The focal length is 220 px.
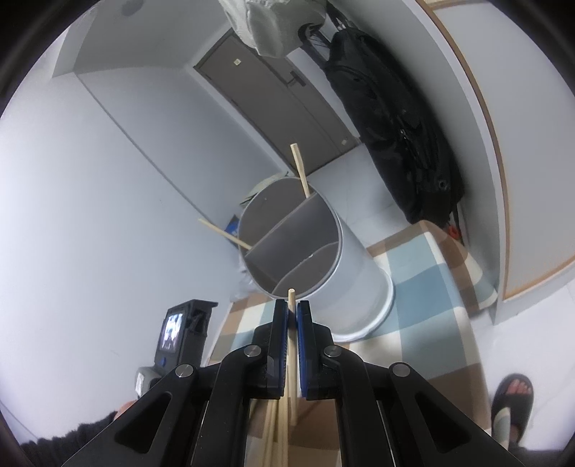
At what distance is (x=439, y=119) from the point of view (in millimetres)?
278

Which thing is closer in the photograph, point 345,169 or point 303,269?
point 303,269

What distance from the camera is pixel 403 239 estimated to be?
29.6cm

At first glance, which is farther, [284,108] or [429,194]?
[284,108]

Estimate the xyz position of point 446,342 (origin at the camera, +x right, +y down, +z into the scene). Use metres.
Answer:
(0.145, 0.087, 0.157)

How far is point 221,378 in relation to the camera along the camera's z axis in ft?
0.203

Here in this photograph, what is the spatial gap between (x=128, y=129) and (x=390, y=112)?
5.576 feet

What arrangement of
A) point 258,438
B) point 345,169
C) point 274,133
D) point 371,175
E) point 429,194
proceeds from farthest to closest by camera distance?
point 274,133 → point 345,169 → point 371,175 → point 429,194 → point 258,438

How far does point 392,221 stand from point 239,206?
1.225 m

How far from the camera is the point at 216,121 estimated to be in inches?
77.01

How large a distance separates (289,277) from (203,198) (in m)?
1.481

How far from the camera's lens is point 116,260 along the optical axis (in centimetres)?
86.3

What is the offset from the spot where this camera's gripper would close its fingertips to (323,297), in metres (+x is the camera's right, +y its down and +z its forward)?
(0.027, 0.007, 0.065)

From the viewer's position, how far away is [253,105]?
7.007 ft

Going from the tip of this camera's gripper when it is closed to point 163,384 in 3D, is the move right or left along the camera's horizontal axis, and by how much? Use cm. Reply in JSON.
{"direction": "left", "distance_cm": 4.5}

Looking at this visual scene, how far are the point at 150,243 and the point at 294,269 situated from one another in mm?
1158

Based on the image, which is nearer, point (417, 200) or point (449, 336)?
point (449, 336)

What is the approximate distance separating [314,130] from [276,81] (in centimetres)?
73.0

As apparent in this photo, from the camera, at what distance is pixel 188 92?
1738mm

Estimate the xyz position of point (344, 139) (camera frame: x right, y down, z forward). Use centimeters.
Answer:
(58.9, -124.0, 223.5)

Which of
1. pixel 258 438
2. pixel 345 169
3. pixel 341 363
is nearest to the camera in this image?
pixel 341 363

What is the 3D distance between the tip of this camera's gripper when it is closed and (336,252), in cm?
7.9

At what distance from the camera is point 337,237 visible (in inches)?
7.61

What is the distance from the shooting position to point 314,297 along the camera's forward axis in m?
0.192

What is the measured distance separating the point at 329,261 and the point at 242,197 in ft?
5.776

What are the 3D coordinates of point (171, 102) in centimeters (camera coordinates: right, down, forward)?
(-114.5, -138.7, 151.4)

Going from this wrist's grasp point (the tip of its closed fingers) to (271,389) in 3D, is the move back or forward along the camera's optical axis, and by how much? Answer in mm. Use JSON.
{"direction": "back", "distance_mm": 64}
